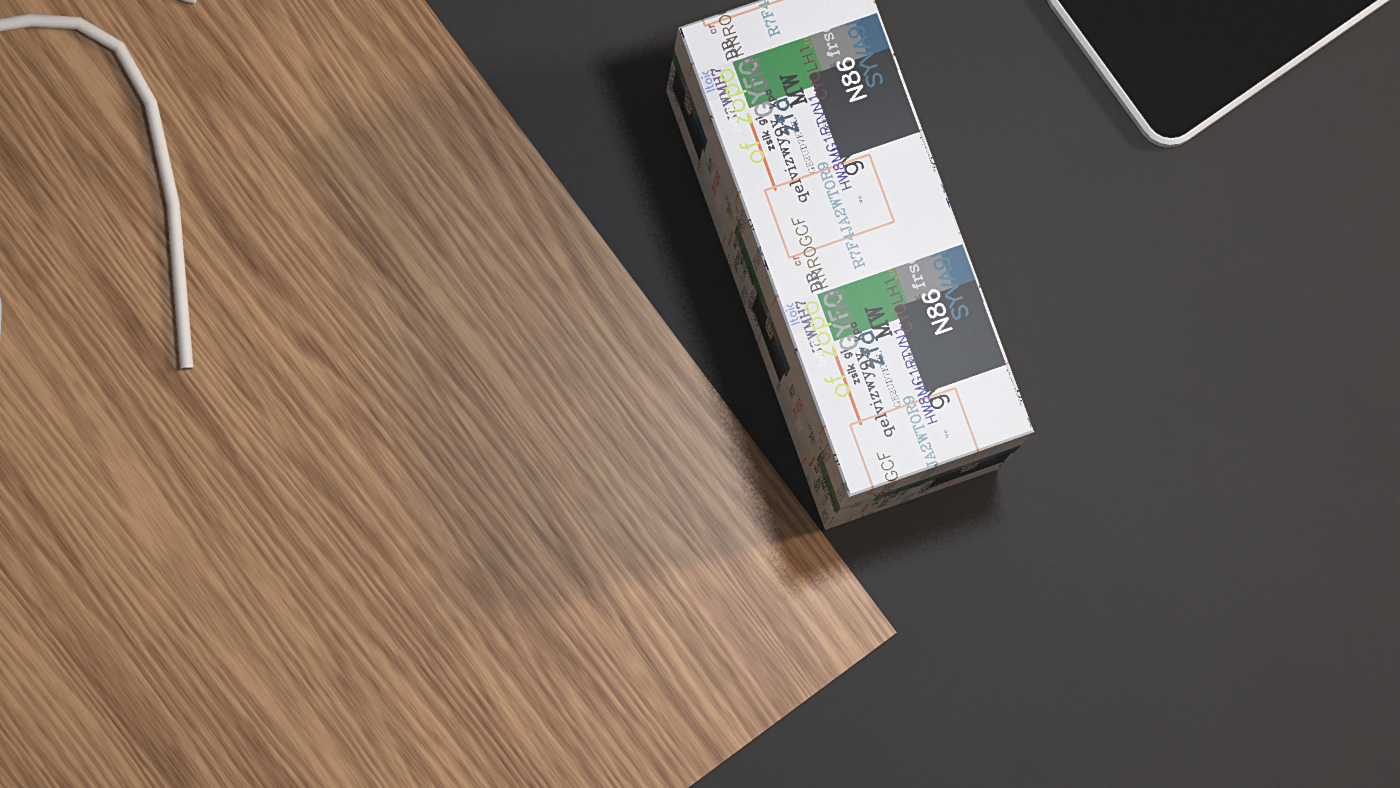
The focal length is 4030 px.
Let me check the distance from the box at (844, 252) to the spot at pixel (873, 96). Give it in meters. 0.05 metres
What depth does the camera see the box at (844, 252) at? Give it in meters. 1.31 metres
Distance, the spot at pixel (831, 419) to the spot at pixel (43, 20)? Give it in meters. 0.32 metres
How far away from the viewer does the spot at pixel (1184, 322) sit? Give it in meters. 1.41 metres
Checking: how far is the spot at pixel (873, 96) from my camera right now? Give it in meters. 1.32 metres
